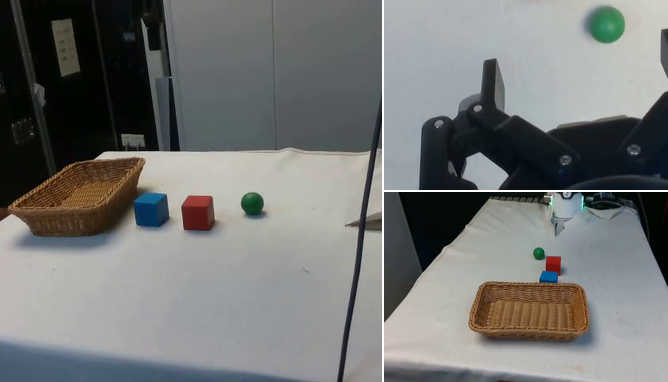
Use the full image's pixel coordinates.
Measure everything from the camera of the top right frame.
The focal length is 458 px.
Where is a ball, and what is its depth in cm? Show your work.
Pixel: (607, 25)
Edge pixels: (593, 38), (617, 10)
Apparent size = √((617 − 593)² + (38 − 10)²) = 37 px
Actual size ≈ 4.3 cm
Distance from the camera = focal length × actual size / apparent size = 458 × 4.3 / 37 = 53.2 cm
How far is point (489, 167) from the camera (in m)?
0.773
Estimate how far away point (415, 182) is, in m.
0.800
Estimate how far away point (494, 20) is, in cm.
58.6
